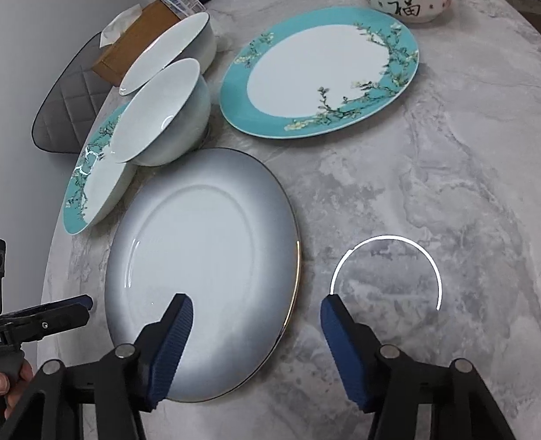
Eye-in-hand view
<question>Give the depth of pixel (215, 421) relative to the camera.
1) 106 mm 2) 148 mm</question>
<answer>2)</answer>
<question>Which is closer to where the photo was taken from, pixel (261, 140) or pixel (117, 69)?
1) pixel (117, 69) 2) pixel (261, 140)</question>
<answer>2)</answer>
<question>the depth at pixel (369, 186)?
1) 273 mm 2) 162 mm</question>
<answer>2)</answer>
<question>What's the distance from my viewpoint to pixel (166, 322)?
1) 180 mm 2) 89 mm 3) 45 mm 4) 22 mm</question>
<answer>2)</answer>
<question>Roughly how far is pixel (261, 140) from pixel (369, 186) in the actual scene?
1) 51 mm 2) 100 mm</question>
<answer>2)</answer>
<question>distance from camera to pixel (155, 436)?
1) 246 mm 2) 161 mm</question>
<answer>2)</answer>
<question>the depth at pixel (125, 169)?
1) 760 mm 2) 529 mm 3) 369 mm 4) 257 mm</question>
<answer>4)</answer>
